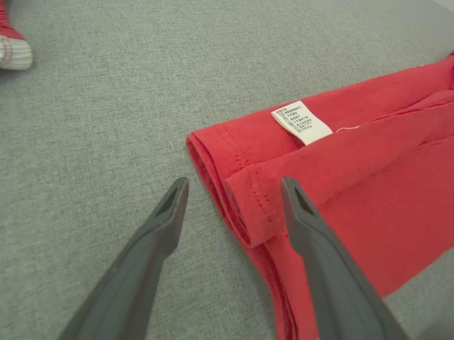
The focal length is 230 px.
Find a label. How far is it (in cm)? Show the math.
Pixel: (293, 115)
Endpoints: (284, 106), (318, 139)
Span in pixels = √((318 − 284)² + (139 − 106)²) = 47 px
Actual span ≈ 2.9 cm
Distance = focal length × actual span / span in pixels = 230 × 2.9 / 47 = 14.2 cm
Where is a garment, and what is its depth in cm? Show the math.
Pixel: (419, 167)
Endpoints: (351, 85), (436, 258)
Span in pixels = √((436 − 351)² + (258 − 85)²) = 193 px
Actual span ≈ 13.1 cm
Distance = focal length × actual span / span in pixels = 230 × 13.1 / 193 = 15.6 cm
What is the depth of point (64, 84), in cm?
13.3
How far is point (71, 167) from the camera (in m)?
0.11
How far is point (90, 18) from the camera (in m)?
0.17
